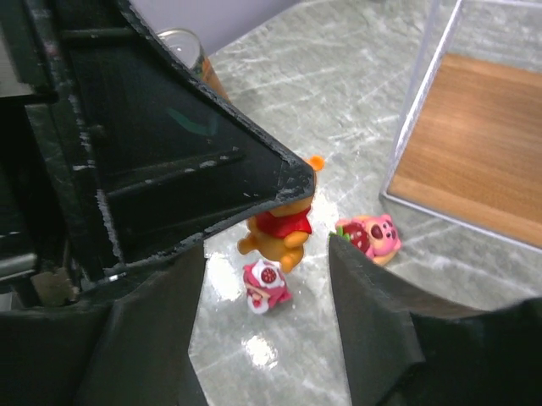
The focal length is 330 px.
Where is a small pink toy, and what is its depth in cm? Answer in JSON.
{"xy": [264, 281], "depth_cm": 28.5}
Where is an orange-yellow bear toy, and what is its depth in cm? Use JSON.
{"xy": [279, 232], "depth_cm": 14.5}
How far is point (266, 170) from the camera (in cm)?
12.4
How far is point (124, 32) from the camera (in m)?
0.084
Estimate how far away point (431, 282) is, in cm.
31.5
